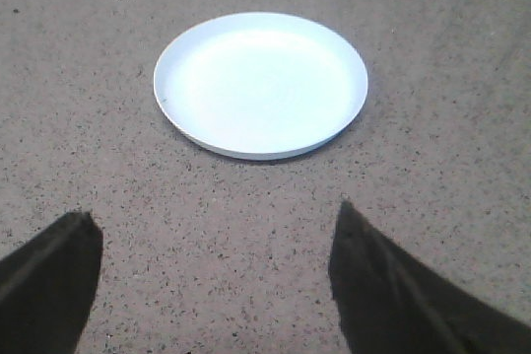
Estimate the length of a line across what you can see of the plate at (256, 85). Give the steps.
Physical size ≈ 17.9 cm
Opposite edges: (154, 86), (366, 86)
Size in the image = 366 − 154 = 212 px
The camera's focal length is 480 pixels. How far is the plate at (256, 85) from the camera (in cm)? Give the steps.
Distance = focal length × physical size ÷ size in the image = 480 × 17.9 ÷ 212 = 40.5 cm
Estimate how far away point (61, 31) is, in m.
0.504
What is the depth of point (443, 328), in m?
0.072
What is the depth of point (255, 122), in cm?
40.4
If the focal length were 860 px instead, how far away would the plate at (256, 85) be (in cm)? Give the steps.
Distance = focal length × physical size ÷ size in the image = 860 × 17.9 ÷ 212 = 72.6 cm
